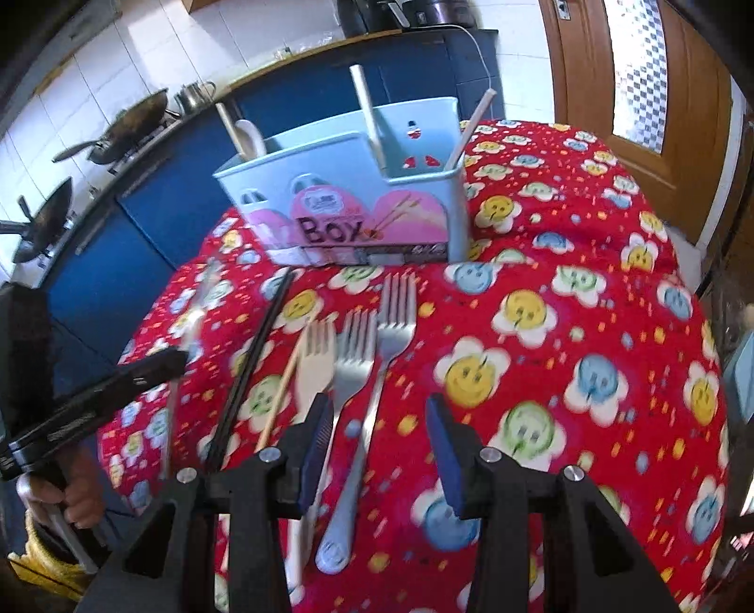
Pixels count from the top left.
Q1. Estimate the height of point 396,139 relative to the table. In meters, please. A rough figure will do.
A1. approximately 0.07 metres

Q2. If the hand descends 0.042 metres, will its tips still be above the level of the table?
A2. no

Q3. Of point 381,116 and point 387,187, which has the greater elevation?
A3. point 381,116

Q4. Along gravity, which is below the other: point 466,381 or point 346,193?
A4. point 466,381

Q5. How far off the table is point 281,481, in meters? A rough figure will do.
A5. approximately 0.07 metres

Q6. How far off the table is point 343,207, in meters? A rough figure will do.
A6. approximately 0.05 metres

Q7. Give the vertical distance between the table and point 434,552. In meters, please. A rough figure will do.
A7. approximately 0.00 metres

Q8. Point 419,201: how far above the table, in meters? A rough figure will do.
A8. approximately 0.05 metres

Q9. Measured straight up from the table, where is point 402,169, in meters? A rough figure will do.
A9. approximately 0.05 metres

